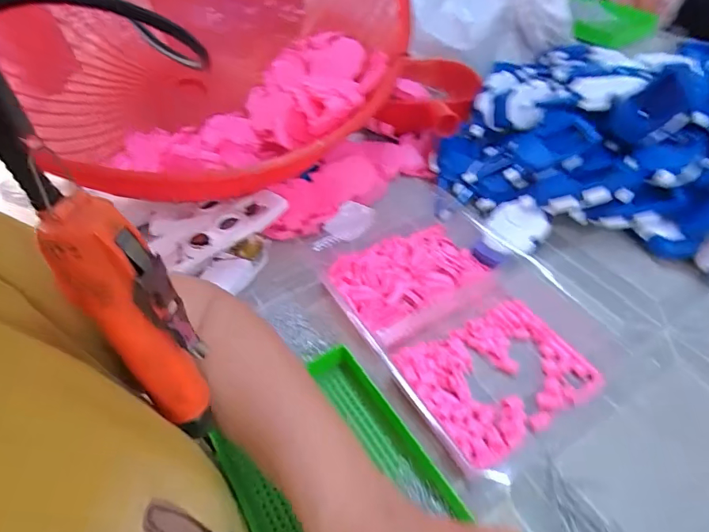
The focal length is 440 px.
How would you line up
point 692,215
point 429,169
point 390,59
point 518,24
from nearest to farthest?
point 692,215
point 390,59
point 429,169
point 518,24

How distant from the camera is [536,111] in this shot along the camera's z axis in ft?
2.10

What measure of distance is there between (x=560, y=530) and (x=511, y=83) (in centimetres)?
57.7

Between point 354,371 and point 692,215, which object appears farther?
point 692,215

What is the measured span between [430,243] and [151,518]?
0.43 metres

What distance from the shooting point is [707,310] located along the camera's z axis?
495 mm

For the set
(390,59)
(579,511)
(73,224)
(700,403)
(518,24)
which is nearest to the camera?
(73,224)

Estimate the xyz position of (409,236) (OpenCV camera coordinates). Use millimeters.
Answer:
(72, -39, 571)

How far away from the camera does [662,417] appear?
1.358 ft

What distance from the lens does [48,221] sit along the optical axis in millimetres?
189

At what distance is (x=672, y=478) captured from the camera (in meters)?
0.38

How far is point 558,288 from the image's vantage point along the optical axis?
0.50m

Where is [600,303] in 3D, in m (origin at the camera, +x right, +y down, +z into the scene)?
(0.282, 0.043, 0.503)

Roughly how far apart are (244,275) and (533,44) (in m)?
0.71

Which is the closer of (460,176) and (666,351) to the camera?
(666,351)

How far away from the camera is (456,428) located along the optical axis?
40.3 centimetres

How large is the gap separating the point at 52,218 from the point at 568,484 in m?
0.42

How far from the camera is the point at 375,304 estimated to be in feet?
1.63

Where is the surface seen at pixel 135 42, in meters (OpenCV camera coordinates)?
(-0.360, -0.368, 0.722)

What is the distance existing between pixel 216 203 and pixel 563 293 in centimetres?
45.7

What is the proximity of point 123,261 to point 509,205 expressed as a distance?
0.50 m

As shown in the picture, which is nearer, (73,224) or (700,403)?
(73,224)

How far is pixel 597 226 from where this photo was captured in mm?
558
